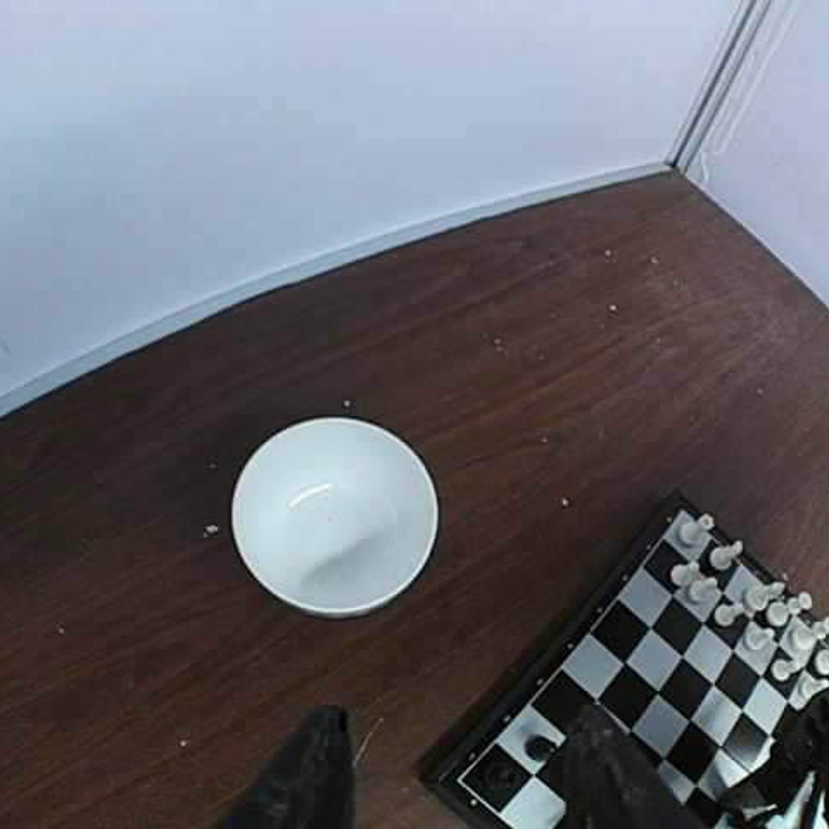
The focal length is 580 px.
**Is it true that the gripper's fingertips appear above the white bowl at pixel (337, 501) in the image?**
No.

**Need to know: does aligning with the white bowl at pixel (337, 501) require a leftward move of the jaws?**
Yes.

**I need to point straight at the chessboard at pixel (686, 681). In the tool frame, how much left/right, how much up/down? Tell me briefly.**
Move 154 mm right and 211 mm down.

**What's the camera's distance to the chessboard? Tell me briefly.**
The chessboard appears at a camera distance of 349 mm.

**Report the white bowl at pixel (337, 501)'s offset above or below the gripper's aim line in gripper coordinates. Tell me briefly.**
Go 105 mm down.

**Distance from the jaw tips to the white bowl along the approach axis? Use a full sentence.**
To be level with the white bowl, the gripper must still advance 252 mm.

